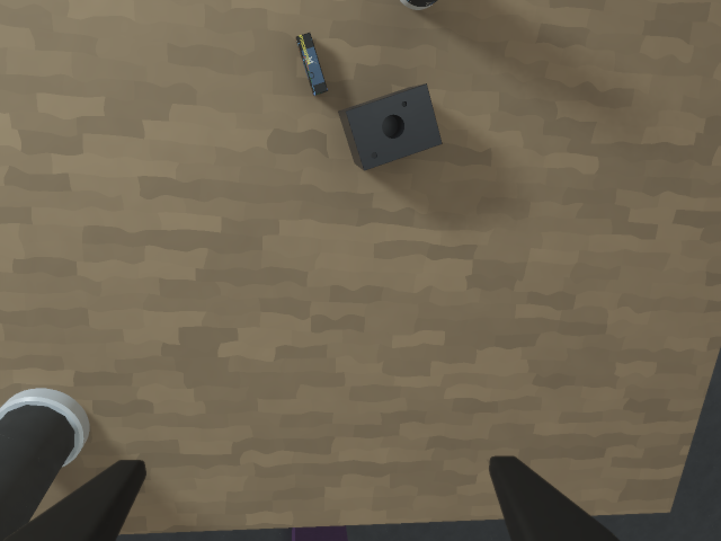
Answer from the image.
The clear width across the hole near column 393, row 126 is 2.0 centimeters.
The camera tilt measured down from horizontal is 71°.
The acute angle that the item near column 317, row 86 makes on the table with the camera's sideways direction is 73°.
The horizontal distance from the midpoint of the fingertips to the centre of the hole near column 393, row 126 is 12.1 centimeters.
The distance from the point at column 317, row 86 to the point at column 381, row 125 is 7.7 centimeters.
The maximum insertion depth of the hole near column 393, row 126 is 2.8 centimeters.
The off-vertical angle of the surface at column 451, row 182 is 90°.
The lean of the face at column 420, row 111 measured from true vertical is 90°.
